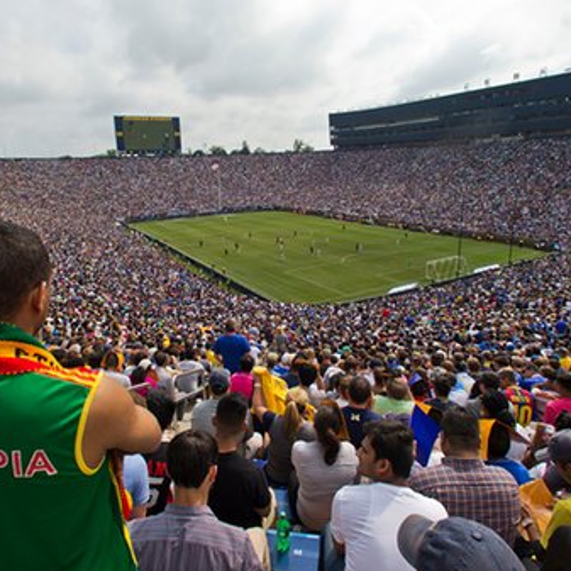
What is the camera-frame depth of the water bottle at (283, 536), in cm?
373.8
